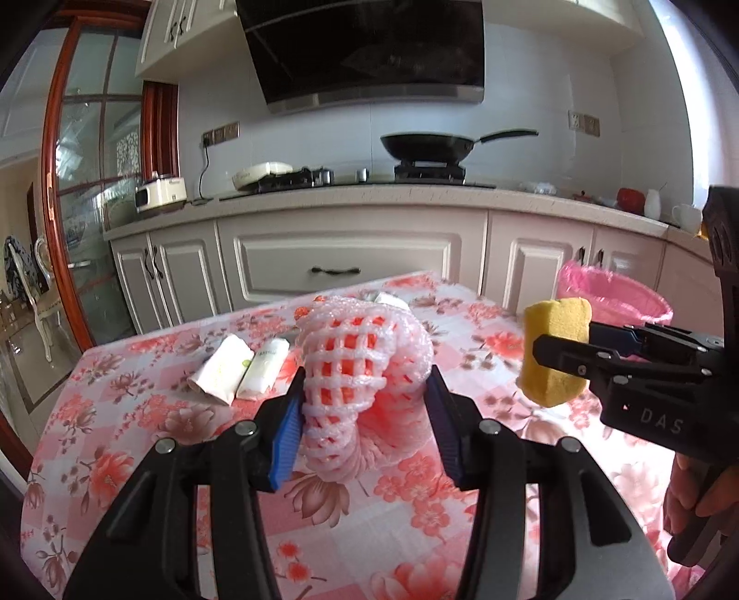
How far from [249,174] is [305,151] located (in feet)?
1.079

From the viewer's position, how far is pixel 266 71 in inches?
32.55

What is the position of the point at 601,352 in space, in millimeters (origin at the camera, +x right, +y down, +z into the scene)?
(116, 24, 105)

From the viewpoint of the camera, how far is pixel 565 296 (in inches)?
15.14

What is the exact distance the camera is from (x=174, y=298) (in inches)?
36.25

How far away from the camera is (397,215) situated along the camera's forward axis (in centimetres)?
63.3

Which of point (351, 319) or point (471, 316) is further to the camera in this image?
point (471, 316)

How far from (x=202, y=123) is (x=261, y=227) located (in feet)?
3.599

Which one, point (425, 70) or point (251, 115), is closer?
point (425, 70)

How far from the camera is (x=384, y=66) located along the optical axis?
79.7 cm

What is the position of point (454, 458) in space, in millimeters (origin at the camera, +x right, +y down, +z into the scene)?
(24, 44, 70)

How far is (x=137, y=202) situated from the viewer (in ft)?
3.198

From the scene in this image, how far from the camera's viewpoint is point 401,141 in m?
0.728

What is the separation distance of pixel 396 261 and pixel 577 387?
1.860ft

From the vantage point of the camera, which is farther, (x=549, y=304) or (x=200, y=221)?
(x=200, y=221)

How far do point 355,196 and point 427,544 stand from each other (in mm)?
628

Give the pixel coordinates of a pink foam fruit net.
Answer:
(355, 365)

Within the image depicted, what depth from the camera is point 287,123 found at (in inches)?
42.95
